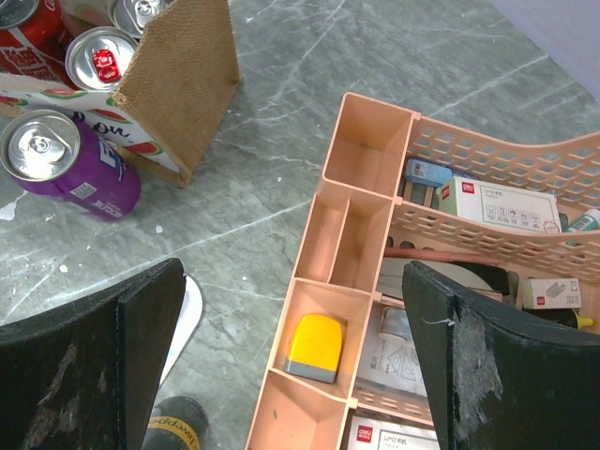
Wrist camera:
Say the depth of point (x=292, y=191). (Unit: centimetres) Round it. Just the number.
39
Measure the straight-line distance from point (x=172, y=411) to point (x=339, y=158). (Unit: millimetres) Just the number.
280
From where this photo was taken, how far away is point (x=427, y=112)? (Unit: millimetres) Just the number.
421
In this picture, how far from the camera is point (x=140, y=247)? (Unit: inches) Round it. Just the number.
14
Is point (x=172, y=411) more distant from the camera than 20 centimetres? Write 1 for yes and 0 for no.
1
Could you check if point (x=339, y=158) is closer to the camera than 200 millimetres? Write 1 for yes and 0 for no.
0
